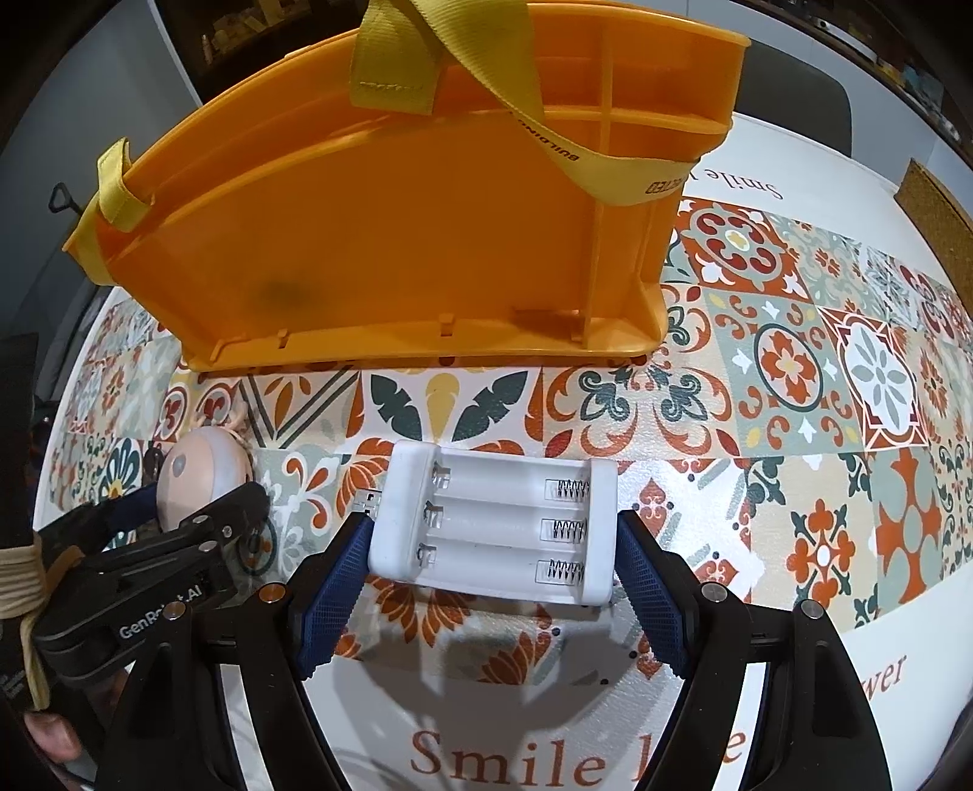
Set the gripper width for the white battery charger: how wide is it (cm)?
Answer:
The white battery charger has a width of 4.6 cm.
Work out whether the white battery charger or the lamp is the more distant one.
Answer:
From the camera's viewpoint, the farther of the white battery charger and the lamp is the lamp.
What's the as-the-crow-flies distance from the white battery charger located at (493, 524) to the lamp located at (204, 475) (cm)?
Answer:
Taking depth into account, the white battery charger and the lamp are 13.8 cm apart.
